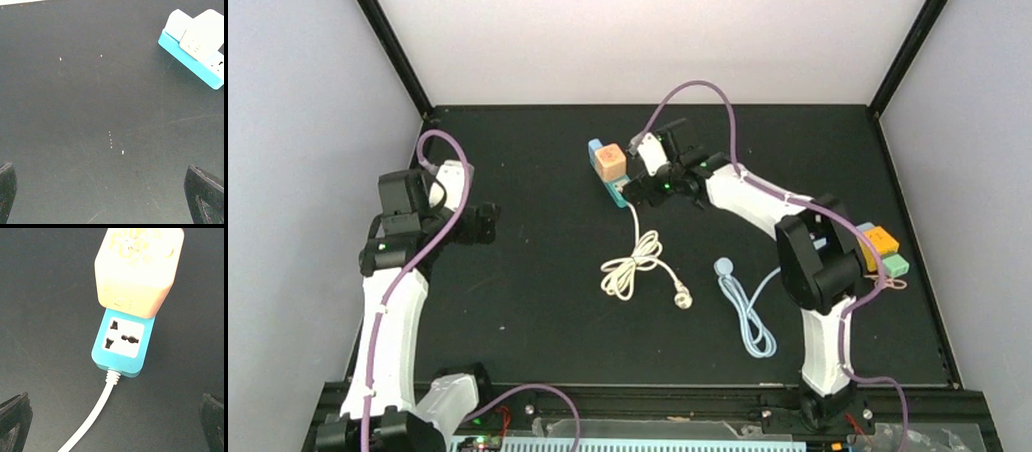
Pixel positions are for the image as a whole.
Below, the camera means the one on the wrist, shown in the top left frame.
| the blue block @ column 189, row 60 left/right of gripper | Right. |
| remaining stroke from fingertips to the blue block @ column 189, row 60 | 29.6cm. |
